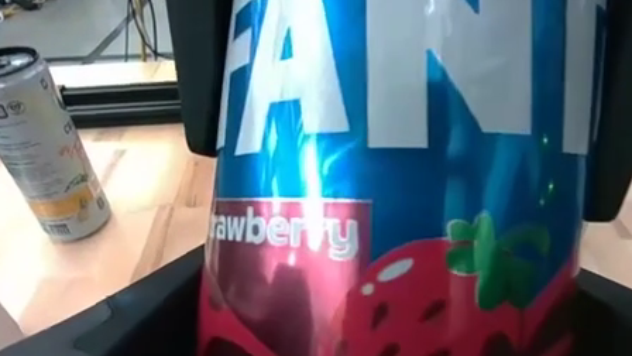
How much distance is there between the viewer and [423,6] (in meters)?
0.061

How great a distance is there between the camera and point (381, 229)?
0.200ft

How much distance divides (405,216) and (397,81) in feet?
0.060

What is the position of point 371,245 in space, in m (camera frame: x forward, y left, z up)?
(0.061, -0.008, -0.009)

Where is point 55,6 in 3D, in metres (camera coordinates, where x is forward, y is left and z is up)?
(3.501, 1.978, 1.304)

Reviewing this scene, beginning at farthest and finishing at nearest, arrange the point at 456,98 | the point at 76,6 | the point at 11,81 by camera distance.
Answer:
the point at 76,6 > the point at 11,81 > the point at 456,98

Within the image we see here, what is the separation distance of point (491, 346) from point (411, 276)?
0.015 meters

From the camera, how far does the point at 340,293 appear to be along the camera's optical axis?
6.2cm

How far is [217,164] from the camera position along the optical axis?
7.9 centimetres

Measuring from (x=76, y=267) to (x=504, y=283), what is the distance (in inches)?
15.29

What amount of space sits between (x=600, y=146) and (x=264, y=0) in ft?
0.188

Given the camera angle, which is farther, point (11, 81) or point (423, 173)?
point (11, 81)

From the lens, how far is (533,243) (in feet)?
0.205

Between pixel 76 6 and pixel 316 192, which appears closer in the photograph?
pixel 316 192

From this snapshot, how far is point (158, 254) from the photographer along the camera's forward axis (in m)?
0.382

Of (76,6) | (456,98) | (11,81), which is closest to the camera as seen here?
(456,98)

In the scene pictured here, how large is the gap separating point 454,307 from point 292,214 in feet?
0.083

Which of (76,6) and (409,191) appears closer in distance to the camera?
(409,191)

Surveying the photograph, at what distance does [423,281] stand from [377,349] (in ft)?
0.036

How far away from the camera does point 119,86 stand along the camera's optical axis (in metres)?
0.585

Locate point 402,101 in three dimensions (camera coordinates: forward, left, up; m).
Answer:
(0.061, -0.012, 0.010)

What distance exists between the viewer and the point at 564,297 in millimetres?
66

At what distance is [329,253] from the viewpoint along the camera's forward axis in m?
0.062
